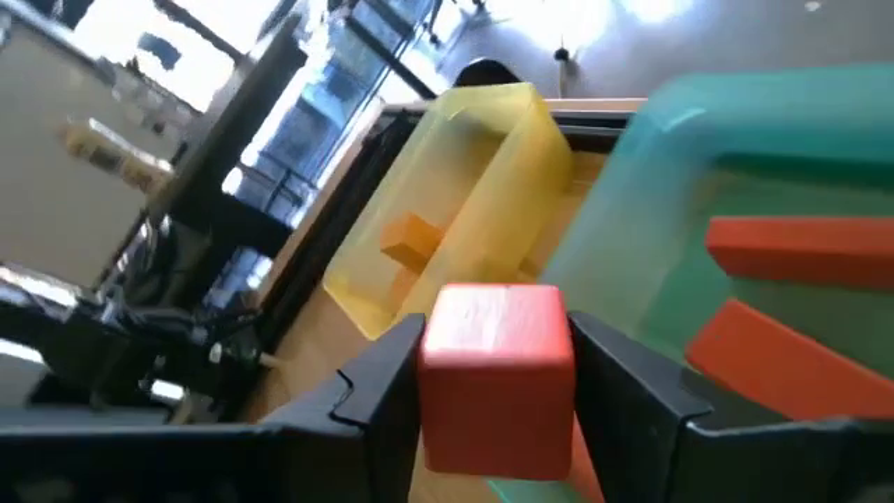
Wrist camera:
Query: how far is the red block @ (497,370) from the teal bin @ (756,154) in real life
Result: 20.4 cm.
